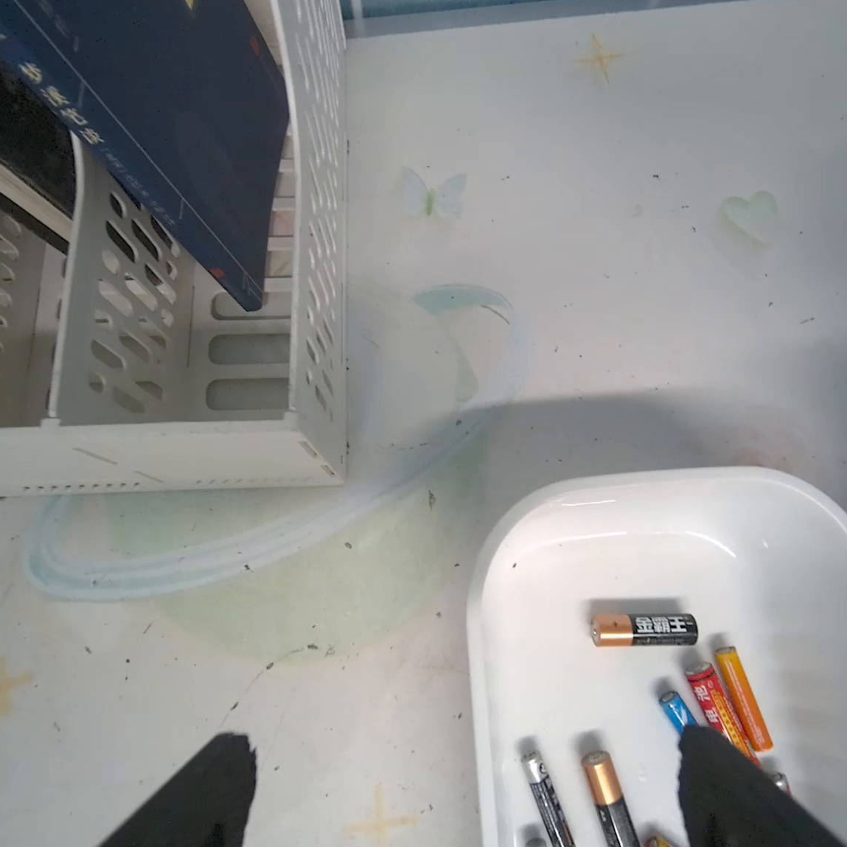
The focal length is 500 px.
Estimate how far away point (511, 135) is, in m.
0.306
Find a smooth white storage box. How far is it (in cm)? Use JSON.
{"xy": [732, 546], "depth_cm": 25.4}
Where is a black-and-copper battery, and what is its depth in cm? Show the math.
Pixel: (619, 629)
Edges: (591, 630), (697, 630)
Apparent size = 697 - 591 = 106 px
True size ≈ 5.0 cm
Distance from the camera = focal length * true size / apparent size = 500 * 5.0 / 106 = 23.6 cm
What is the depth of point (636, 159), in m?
0.307
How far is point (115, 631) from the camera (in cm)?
23.9
